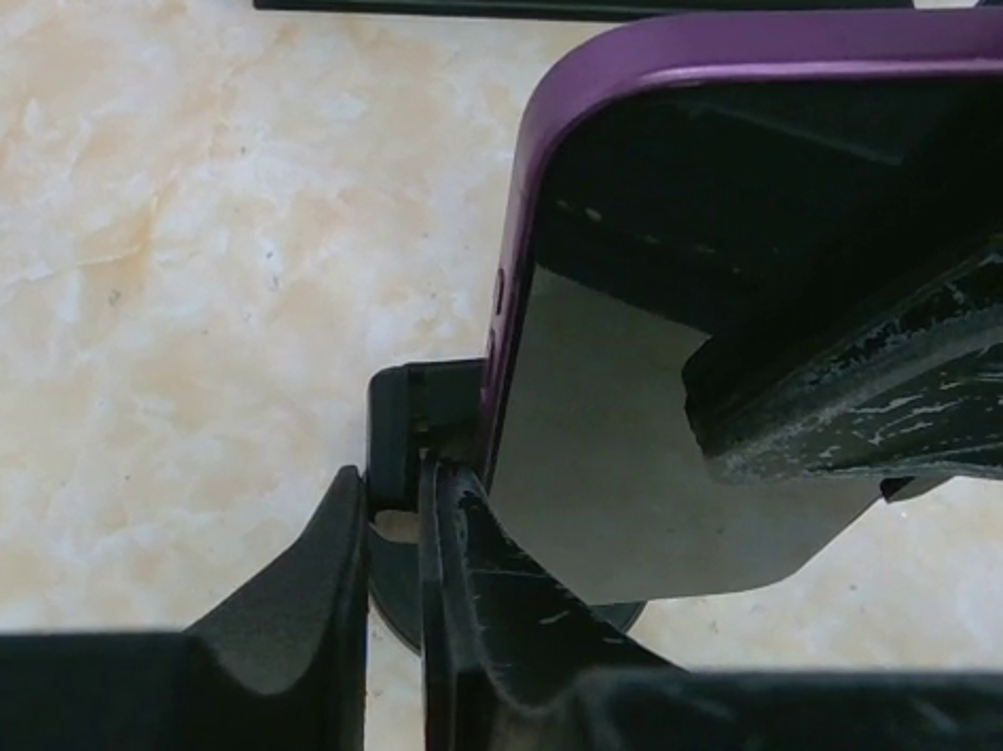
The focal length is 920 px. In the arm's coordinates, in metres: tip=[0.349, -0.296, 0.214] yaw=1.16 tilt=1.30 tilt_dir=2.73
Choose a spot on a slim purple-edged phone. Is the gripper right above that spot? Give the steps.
Slim purple-edged phone: pixel (726, 132)
Where the gripper would land: (408, 484)
Gap right in the picture: about 0.029 m
Gap up in the picture: about 0.007 m
Picture right, in the arm's axes = (cos(yaw), sin(yaw)) = (cos(1.16), sin(1.16)) = (0.399, 0.917)
Picture up, in the arm's axes = (-sin(yaw), cos(yaw)) = (-0.917, 0.399)
Move = gap right * picture right + gap up * picture up = 0.029 * (0.399, 0.917) + 0.007 * (-0.917, 0.399) = (0.005, 0.029) m
New position = tip + move = (0.349, -0.296) + (0.005, 0.029) = (0.354, -0.267) m
Distance to move = sqrt(0.005^2 + 0.029^2) = 0.029 m
Lined up (within 0.02 m)? 0.029 >= 0.02, so no
